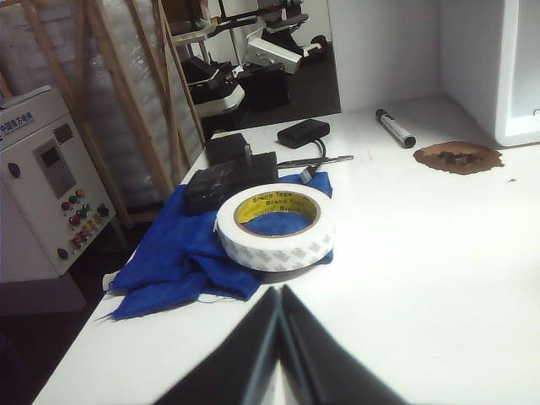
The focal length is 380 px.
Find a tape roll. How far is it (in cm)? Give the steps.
Location: (295, 251)
Endpoints: (218, 227), (334, 227)
Span in pixels = 334 − 218 = 116 px
Real span ≈ 10.7 cm
Distance = focal length × real span ÷ span in pixels = 380 × 10.7 ÷ 116 = 35.1 cm
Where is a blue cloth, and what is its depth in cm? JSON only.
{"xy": [180, 261], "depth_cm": 38.1}
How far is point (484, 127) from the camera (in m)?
0.50
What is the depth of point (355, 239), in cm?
38.5
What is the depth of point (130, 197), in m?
2.40
